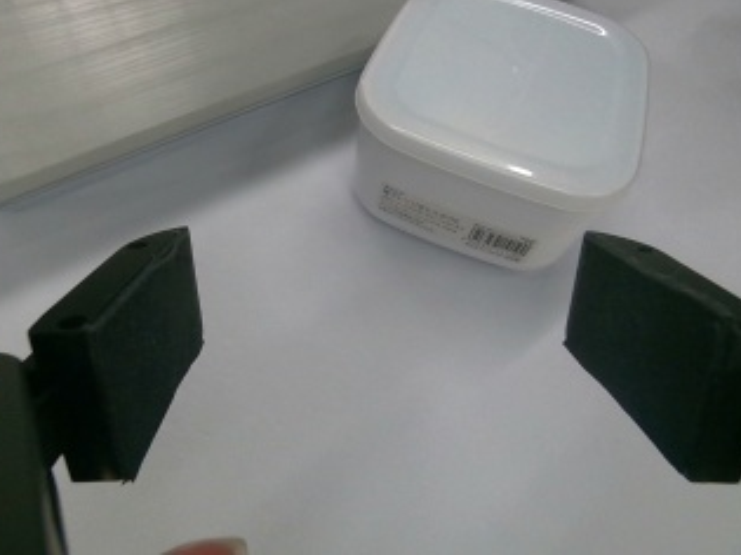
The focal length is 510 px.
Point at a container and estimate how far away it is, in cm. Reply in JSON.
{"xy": [504, 121], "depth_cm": 19.6}
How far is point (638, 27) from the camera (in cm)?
35.9
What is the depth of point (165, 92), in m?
0.26
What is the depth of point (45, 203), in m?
0.23
